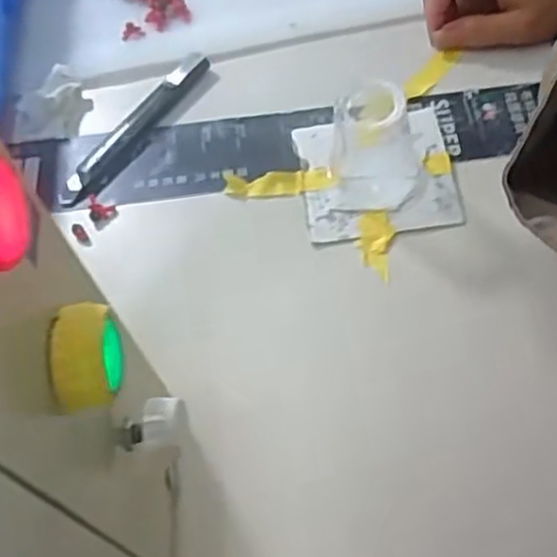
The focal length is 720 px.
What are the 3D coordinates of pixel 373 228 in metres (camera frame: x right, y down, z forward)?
(0.056, -0.029, 0.419)

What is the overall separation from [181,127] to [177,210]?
0.06 m

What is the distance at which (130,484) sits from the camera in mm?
343

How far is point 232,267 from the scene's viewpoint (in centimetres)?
41.5

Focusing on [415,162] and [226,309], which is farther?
[415,162]

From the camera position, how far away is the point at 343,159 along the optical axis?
44.5 cm

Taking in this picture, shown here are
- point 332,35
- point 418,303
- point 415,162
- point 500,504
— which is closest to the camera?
point 500,504

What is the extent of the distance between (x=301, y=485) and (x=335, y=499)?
0.02 m

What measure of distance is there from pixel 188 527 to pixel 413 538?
0.10 metres

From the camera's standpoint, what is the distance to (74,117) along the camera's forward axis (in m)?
0.49

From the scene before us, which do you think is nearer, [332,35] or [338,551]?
[338,551]

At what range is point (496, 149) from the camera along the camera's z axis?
441 mm

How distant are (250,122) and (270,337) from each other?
15.7 cm

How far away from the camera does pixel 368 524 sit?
346 millimetres

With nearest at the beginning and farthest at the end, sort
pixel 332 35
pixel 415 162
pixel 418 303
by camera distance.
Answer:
1. pixel 418 303
2. pixel 415 162
3. pixel 332 35

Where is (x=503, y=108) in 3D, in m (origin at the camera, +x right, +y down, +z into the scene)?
(0.148, -0.112, 0.457)

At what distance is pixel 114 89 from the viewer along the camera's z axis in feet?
1.64

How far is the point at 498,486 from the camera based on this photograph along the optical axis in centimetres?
34.4

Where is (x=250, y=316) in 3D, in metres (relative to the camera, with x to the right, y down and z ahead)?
(-0.015, 0.020, 0.395)

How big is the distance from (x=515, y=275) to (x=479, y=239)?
0.100 feet

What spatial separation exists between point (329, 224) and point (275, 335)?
0.08 m

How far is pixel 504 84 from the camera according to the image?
470 mm
